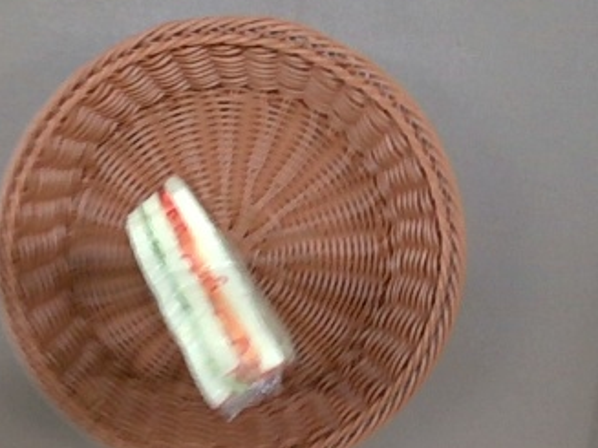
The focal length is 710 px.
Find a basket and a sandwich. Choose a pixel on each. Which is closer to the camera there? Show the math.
Basket: pixel (368, 222), depth ~ 47.5 cm
Sandwich: pixel (207, 297), depth ~ 40.1 cm
Compare the depths: 40.1 < 47.5
Closer to the camera: sandwich
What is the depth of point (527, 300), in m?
0.496
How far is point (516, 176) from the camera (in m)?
0.477
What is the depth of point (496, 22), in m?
0.455
